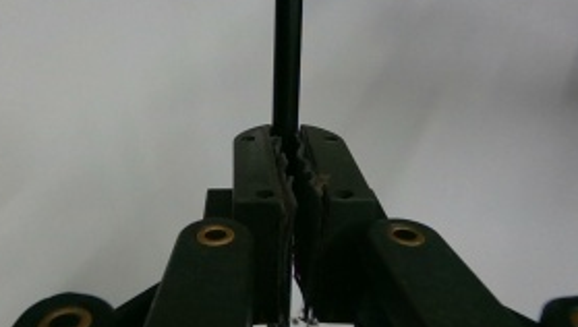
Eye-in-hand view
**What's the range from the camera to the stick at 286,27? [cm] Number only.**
10.7

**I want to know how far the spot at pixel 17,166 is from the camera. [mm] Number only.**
210

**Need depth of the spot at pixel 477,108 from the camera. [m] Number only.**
0.315

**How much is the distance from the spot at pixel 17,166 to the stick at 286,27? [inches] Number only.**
6.8

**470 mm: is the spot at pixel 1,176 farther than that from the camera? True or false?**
false

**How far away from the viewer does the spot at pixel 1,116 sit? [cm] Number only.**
22.2

